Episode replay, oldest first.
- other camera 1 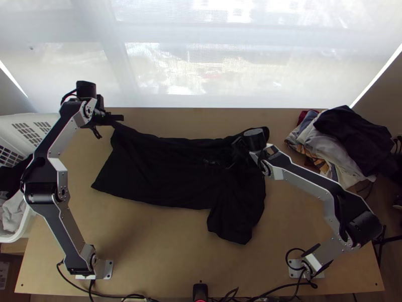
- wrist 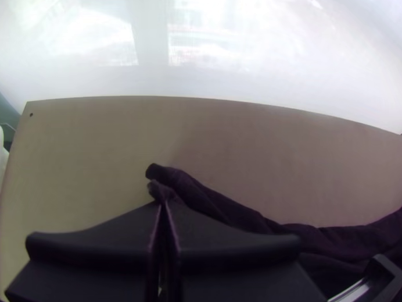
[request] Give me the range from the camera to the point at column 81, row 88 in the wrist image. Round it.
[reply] 51 cm
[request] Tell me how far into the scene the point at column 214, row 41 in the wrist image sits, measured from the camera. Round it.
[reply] 41 cm
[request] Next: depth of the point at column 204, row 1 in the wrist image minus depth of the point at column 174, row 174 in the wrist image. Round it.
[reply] 11 cm
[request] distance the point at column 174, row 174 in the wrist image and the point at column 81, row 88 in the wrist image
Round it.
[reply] 49 cm
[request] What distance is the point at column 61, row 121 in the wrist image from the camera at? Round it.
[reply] 22 cm
